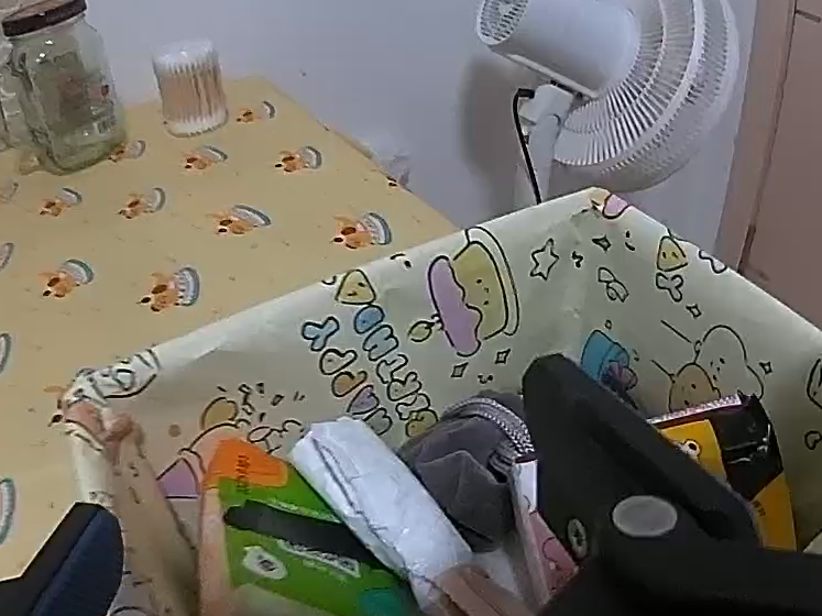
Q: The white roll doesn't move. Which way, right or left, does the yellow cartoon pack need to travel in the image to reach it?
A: left
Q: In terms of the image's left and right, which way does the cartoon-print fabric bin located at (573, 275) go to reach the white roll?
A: left
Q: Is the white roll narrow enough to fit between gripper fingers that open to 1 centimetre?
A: No
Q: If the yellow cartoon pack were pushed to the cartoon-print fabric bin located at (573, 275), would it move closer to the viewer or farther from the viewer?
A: farther
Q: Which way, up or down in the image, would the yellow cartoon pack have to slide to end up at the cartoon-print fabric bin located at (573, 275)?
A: up
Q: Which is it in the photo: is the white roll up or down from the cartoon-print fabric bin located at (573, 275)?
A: down
